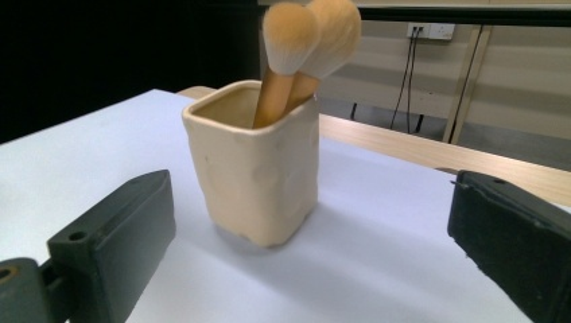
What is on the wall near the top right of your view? It is a white electrical socket with dark cables hanging from it.
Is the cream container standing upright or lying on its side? It is standing upright.
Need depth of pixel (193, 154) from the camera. roughly 21.6 cm
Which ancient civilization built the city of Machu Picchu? The Inca built Machu Picchu.
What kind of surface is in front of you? A smooth white tabletop.
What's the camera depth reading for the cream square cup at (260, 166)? roughly 18.5 cm
